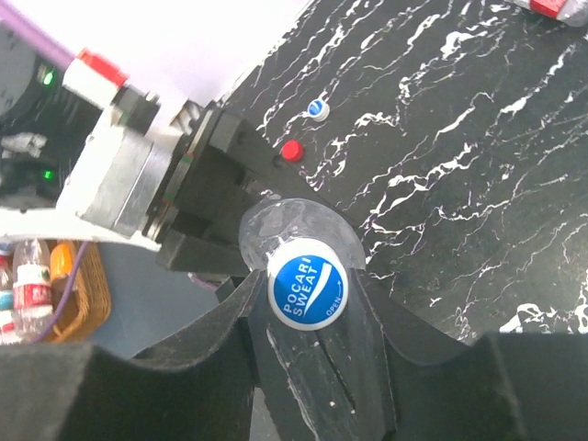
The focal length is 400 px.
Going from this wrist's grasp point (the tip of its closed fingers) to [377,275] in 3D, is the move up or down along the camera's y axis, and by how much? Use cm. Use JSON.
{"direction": "down", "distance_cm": 4.9}

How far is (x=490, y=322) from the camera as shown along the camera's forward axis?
1.371 ft

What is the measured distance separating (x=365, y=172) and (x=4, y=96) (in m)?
0.42

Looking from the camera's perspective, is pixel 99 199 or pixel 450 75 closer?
pixel 99 199

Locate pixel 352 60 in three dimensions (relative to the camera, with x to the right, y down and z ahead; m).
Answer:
(0.088, -0.240, 0.595)

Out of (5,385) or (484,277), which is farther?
(484,277)

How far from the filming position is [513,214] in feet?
1.40

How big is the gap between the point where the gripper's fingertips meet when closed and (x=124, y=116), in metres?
0.10

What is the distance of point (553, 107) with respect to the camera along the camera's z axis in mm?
423

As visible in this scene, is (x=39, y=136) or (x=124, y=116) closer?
(x=124, y=116)

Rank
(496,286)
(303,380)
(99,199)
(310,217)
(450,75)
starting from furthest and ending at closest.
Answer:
(303,380), (450,75), (496,286), (310,217), (99,199)

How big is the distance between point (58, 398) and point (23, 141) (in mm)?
220

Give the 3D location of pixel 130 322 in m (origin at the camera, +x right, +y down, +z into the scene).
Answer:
(-0.310, 0.194, 0.771)

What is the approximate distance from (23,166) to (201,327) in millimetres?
216

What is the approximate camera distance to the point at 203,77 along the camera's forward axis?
0.77m

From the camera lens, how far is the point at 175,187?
21.9cm

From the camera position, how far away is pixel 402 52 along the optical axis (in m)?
0.55

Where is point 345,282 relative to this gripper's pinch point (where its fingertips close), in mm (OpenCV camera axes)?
(11, 0, -21)

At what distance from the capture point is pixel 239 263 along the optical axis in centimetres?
25.2

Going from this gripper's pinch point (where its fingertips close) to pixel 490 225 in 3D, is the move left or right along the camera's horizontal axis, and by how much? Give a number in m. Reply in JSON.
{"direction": "right", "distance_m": 0.216}

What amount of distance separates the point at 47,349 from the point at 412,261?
0.48 m

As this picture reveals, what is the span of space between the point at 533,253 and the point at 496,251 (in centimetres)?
3.6

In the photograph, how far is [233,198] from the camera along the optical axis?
258 millimetres

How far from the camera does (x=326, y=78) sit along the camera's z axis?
615 mm

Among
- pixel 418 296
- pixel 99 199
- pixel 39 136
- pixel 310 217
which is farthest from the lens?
pixel 418 296

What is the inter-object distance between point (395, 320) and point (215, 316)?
1.68 inches

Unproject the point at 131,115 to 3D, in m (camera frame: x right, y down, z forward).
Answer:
(-0.067, -0.044, 0.169)
